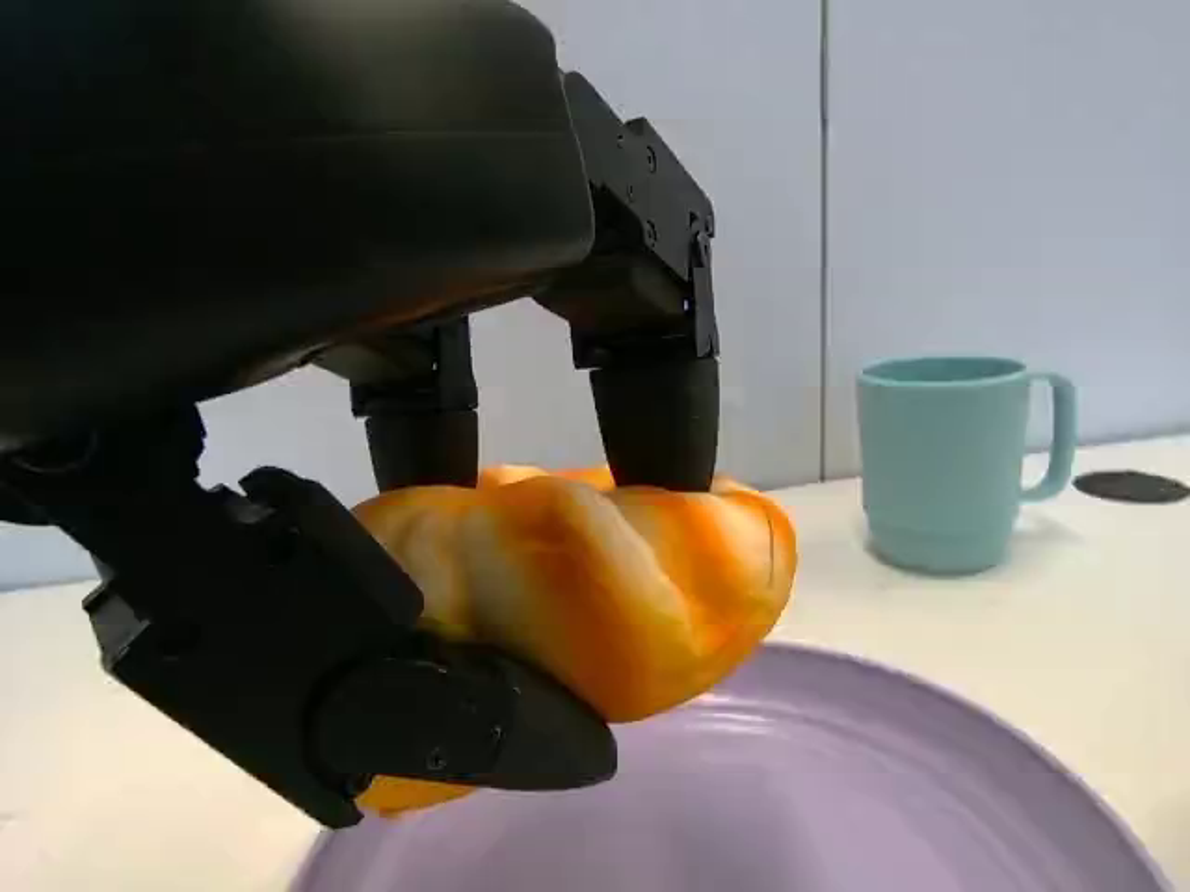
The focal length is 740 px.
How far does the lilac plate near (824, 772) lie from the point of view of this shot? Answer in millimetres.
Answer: ~219 mm
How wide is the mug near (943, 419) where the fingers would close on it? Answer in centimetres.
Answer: ~9.6 cm
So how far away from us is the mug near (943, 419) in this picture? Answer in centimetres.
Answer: ~31.0 cm
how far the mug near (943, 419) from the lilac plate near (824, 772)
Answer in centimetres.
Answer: ~16.3 cm
